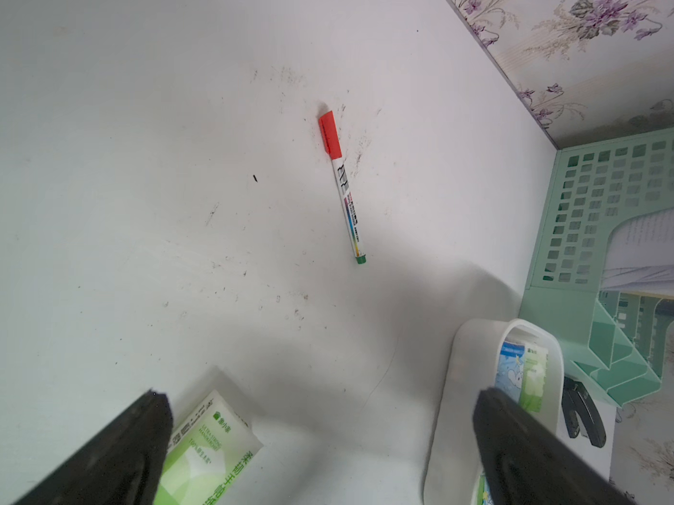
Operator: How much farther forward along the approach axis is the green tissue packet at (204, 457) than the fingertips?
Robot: 6.9 cm
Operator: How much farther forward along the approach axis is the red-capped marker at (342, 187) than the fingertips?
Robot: 23.5 cm
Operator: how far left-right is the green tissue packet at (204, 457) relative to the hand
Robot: left 8.4 cm
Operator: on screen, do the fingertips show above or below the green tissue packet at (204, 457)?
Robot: above
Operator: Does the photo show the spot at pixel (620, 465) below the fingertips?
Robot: yep
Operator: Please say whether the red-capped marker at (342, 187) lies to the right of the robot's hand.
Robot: yep
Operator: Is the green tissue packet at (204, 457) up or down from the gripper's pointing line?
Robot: down
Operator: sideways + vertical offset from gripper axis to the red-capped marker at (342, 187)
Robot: right 1.7 cm, down 2.7 cm
